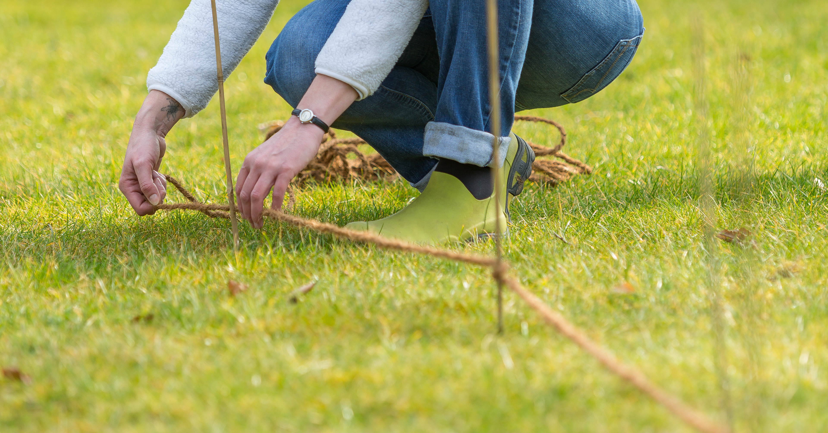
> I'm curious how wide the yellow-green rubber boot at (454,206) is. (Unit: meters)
0.098 meters
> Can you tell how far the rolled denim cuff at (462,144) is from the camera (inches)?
54.5 inches
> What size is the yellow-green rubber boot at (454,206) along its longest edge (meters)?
0.261 meters
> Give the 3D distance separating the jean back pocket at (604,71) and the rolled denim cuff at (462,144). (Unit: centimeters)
28.9 centimeters
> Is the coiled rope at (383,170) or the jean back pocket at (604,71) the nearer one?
The jean back pocket
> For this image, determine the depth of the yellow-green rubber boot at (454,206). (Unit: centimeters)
142.0 centimeters
